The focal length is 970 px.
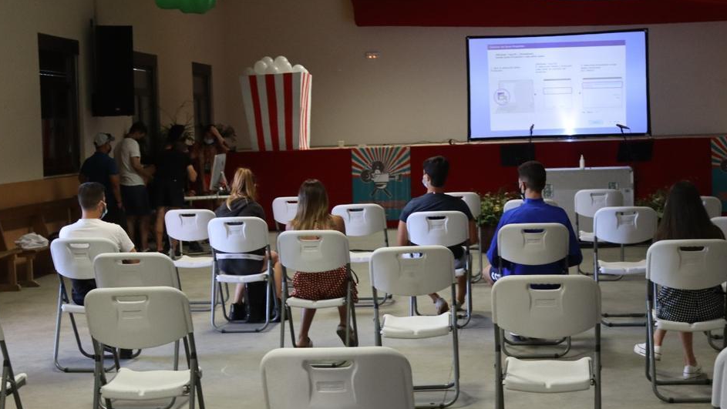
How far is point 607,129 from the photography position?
44.6 ft

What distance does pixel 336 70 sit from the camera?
16.0 metres

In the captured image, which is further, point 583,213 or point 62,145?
point 62,145

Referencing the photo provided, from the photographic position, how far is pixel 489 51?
13839mm

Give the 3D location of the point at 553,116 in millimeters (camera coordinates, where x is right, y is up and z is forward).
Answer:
(2711, 1251, 13704)

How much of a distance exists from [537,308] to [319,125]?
12.8m

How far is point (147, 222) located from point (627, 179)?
18.0 feet

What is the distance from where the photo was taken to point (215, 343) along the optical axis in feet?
20.4

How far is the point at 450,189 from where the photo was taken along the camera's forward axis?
40.9ft

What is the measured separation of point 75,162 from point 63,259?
5.54 m

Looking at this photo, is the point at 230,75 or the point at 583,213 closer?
the point at 583,213

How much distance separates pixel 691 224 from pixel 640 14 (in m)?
11.1

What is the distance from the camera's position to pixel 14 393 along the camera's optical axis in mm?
3761

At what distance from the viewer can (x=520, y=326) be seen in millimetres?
3675

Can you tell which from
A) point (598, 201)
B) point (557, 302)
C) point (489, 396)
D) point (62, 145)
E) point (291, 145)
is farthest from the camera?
point (291, 145)

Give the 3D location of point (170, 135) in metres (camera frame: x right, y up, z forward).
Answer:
(-2.16, 0.77, 10.86)

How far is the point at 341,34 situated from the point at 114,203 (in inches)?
269

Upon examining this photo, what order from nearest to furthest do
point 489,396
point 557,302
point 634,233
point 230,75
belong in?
point 557,302 < point 489,396 < point 634,233 < point 230,75

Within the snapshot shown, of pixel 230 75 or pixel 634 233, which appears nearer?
pixel 634 233

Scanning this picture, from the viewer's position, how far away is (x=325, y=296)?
5502mm

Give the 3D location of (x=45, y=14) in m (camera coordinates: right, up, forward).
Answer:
(-3.31, 1.98, 10.09)

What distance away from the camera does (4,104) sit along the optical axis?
30.4ft

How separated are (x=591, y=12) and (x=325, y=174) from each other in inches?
216
